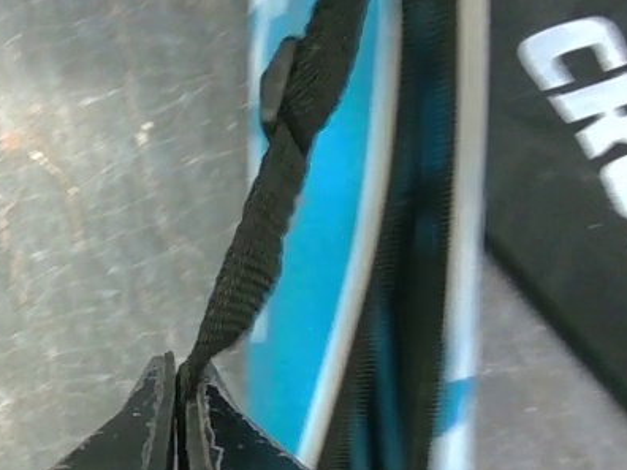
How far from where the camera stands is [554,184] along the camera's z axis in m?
0.430

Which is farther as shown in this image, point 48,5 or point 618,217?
point 618,217

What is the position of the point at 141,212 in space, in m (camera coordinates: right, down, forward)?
(-0.098, -0.013, 0.380)

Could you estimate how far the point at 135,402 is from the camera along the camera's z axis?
107 mm

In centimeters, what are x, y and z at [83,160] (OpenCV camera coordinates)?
(-12.9, -4.2, 37.2)

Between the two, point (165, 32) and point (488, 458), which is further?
point (488, 458)

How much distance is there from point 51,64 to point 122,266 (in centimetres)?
12.0

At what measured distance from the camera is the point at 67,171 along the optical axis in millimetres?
369

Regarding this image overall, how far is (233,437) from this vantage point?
9.3 cm

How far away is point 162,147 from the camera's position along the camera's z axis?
1.271 ft

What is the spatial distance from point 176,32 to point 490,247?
0.226 m

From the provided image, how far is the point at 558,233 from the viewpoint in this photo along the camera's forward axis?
43.6cm

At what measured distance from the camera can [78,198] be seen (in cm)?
37.0

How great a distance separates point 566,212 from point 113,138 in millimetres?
267

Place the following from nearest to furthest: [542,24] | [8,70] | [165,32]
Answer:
[8,70] → [165,32] → [542,24]

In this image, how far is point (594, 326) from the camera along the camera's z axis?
0.448 meters

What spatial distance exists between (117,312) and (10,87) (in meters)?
0.139

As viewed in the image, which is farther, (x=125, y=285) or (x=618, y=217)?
(x=618, y=217)

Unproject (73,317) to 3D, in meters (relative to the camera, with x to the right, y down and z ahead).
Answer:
(-0.133, 0.045, 0.363)

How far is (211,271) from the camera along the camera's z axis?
391mm

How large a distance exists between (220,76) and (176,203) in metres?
0.078

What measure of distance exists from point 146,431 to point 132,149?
0.308m

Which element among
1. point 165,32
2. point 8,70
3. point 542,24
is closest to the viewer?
point 8,70
